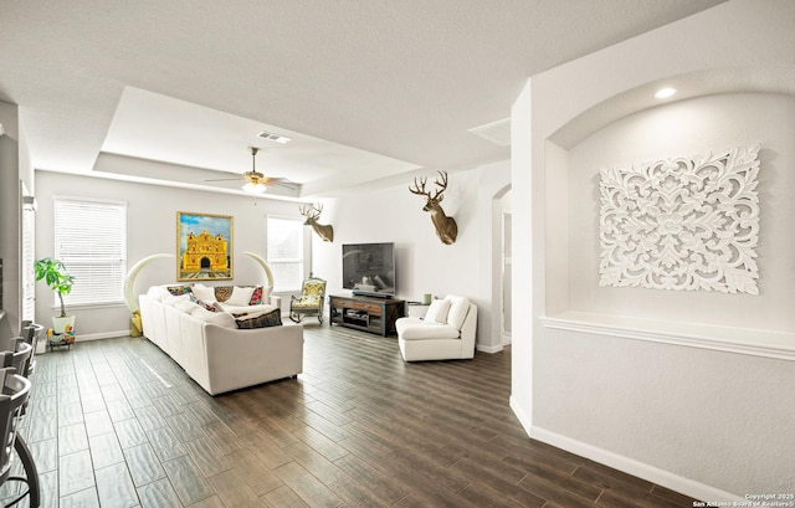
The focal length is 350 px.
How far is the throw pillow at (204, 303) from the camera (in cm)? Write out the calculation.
Edges: (190, 297), (218, 310)
Physical span ≈ 39.0 cm
Apparent span = √((218 - 190)² + (310 - 297)²) = 31 px
Depth = focal length × physical span / apparent span = 350 × 39.0 / 31 = 440.3 cm
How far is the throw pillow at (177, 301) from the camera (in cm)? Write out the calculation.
Edges: (160, 299), (193, 303)
Physical span ≈ 45.4 cm
Apparent span = √((193 - 160)² + (303 - 299)²) = 33 px
Depth = focal length × physical span / apparent span = 350 × 45.4 / 33 = 481.5 cm
